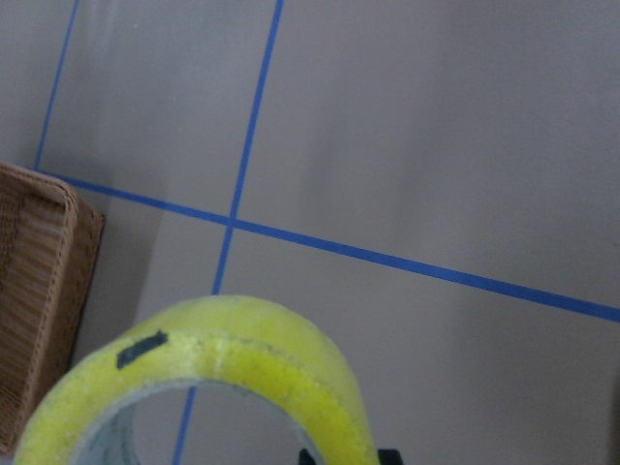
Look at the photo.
What's the camera depth reading for the point at x=439, y=20? Use centimeters. No need to be exact. Tell me briefly.
Roughly 43 cm.
In this picture, how far from the camera is the point at x=515, y=387? Use centimeters. No need to be exact. Tell me briefly.
Depth: 35 cm.
distance camera the point at x=480, y=96
Use centimeters. No need to be exact. Tell me briefly.
40 cm.
Which is nearer to the camera, would you say: the point at x=552, y=308 or the point at x=207, y=61? Answer in a sentence.
I'd say the point at x=552, y=308.
